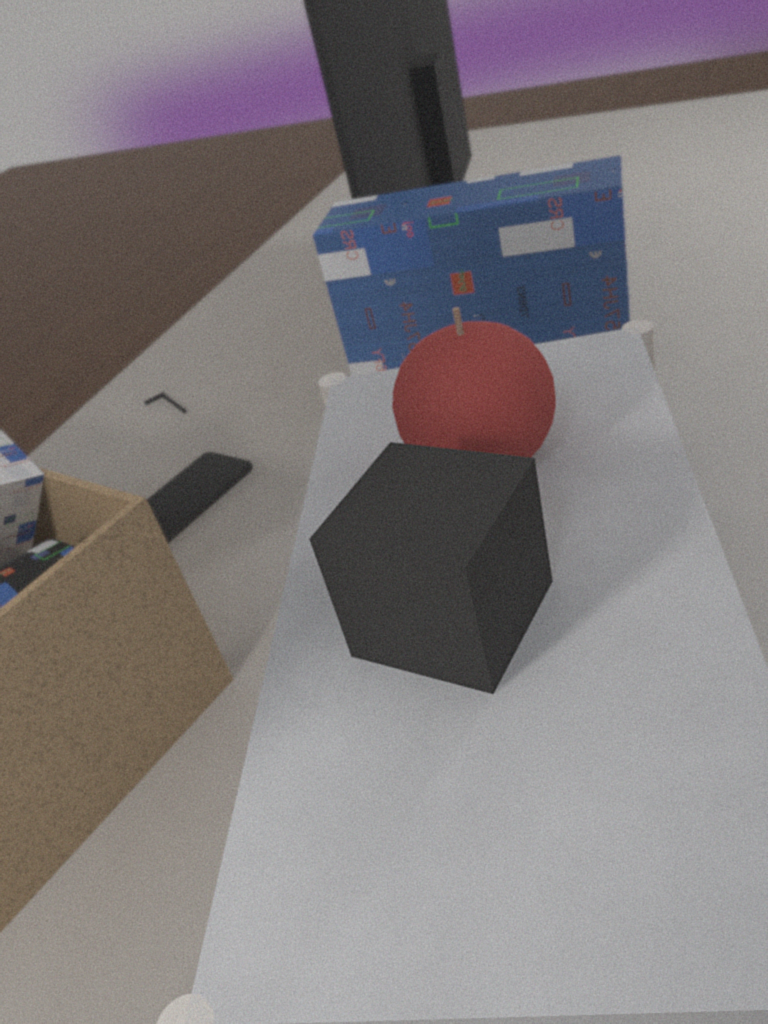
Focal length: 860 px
farther target (the block at [438, 562], the spot at [567, 414]) = spot at [567, 414]
the spot at [115, 827] distance from the phone at [195, 491] (meters) = 0.363
depth at the phone at [195, 491] (meters) = 0.840
the spot at [517, 449] depth (from camera) (meters) = 0.319
Distance (the spot at [517, 449], the block at [438, 562]) (meters) = 0.100
